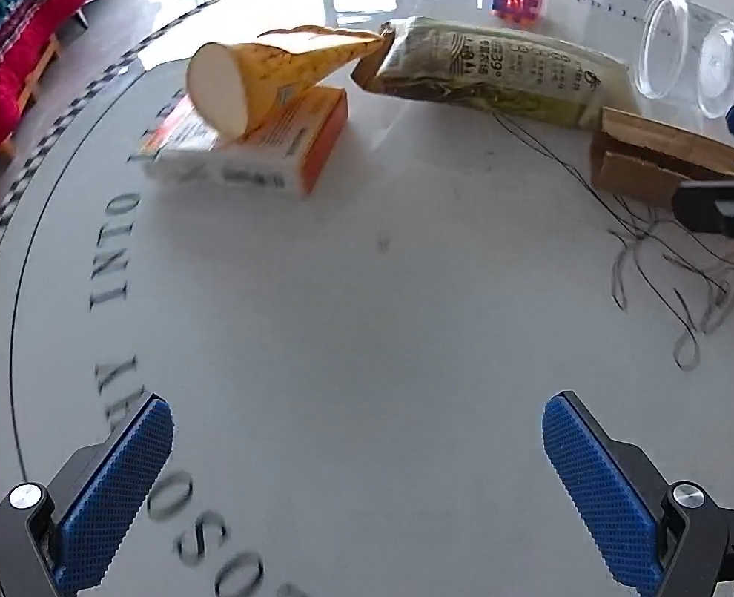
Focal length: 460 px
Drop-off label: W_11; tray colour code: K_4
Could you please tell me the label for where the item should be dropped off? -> The drop-off label is W_11.
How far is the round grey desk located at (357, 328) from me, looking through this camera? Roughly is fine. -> Approximately 19 cm.
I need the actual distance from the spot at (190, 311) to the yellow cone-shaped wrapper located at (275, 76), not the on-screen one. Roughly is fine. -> Approximately 12 cm.
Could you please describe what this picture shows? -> A gripper with two blue-padded fingers is over a pale table with printed lettering, where a yellow cone-shaped item, boxes, a plastic package, a clear container and some dark string are lying.
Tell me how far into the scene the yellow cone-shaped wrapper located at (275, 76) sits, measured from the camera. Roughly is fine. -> Approximately 20 cm.
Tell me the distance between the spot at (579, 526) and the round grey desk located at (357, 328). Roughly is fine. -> Approximately 12 cm.
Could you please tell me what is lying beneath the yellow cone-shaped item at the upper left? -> It is a white and orange box.
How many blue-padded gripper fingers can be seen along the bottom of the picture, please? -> Two fingers
